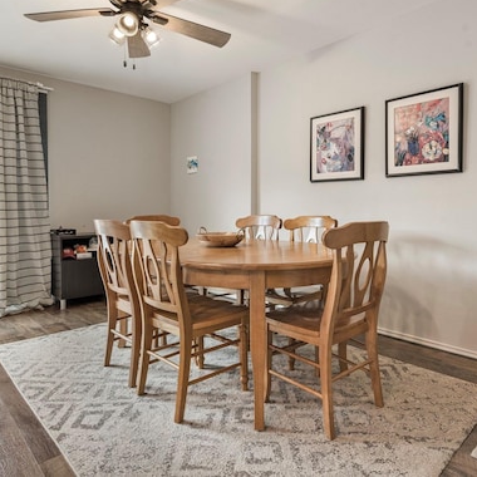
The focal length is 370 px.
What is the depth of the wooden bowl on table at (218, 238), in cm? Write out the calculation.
Opposite edges: (197, 235), (243, 239)
Physical size: about 28.7 cm
Size in the image = sqrt((243 - 197)^2 + (239 - 235)^2) = 46 px
Distance from the camera = focal length * physical size / size in the image = 370 * 28.7 / 46 = 230.8 cm
